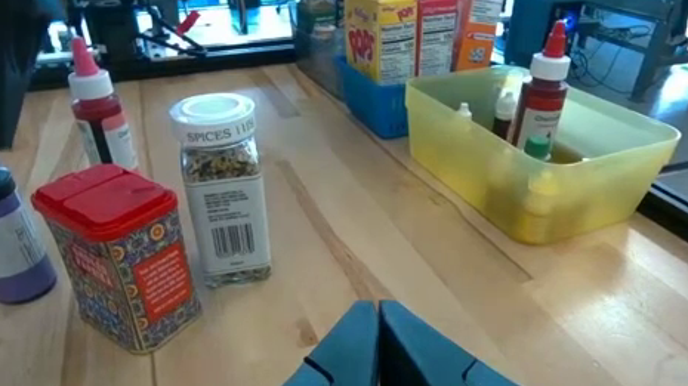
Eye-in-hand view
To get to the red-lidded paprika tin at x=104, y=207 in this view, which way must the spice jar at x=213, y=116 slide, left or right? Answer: left
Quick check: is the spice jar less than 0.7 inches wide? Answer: no
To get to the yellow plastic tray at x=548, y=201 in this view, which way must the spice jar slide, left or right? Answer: right
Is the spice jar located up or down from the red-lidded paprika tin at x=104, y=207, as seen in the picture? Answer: up
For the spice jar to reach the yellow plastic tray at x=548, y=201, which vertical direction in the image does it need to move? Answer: down
